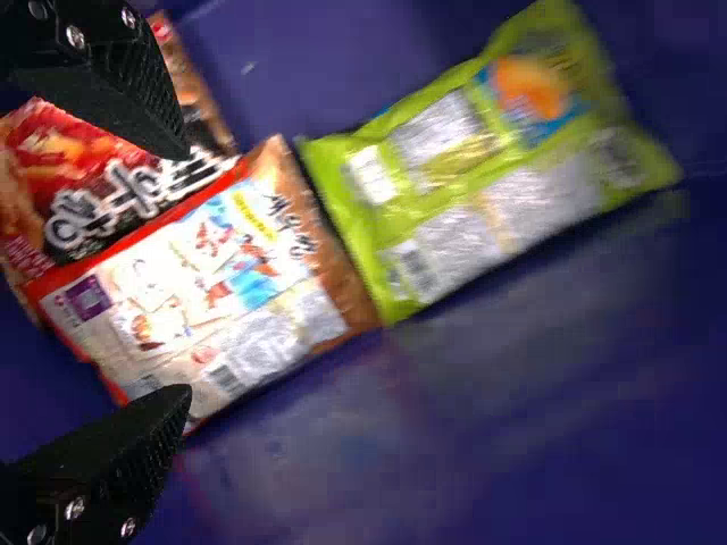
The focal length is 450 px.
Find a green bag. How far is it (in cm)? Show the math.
Pixel: (520, 147)
Edges: (338, 227), (614, 87)
Size in the image = √((614 - 338)² + (227 - 87)²) = 309 px
Physical size ≈ 24.1 cm
Depth = focal length · physical size / size in the image = 450 · 24.1 / 309 = 35.1 cm
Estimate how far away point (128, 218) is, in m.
0.337
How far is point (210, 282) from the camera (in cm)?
32.1
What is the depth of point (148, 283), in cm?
31.3
